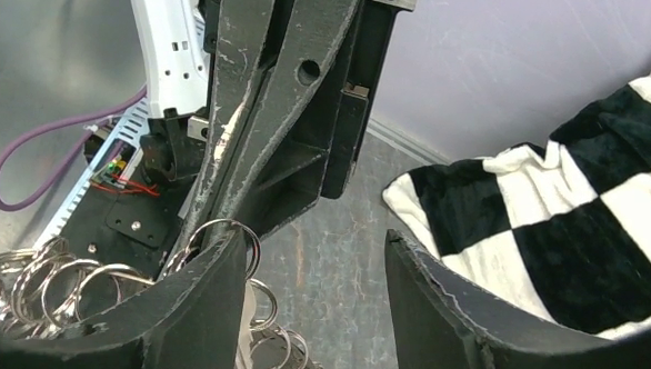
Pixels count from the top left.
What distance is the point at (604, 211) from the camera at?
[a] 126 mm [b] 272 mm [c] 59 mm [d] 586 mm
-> [d]
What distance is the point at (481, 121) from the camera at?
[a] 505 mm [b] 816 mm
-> [b]
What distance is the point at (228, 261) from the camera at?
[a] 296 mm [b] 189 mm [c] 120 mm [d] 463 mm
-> [c]
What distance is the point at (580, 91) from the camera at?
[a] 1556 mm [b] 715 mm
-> [b]
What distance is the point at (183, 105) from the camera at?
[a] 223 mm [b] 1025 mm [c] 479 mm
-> [c]
